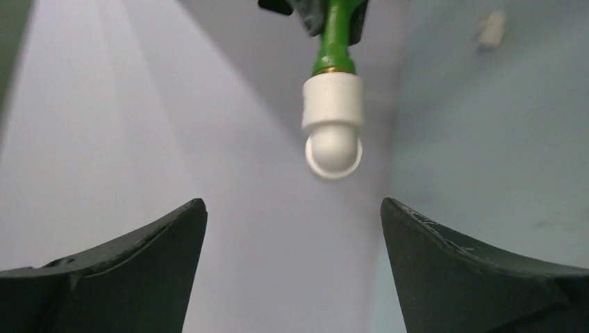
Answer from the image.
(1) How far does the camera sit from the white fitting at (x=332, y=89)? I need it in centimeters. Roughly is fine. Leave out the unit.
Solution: 17
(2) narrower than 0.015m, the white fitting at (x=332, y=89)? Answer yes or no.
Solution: no
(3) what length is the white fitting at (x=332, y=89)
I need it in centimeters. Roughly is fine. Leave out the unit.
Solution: 6
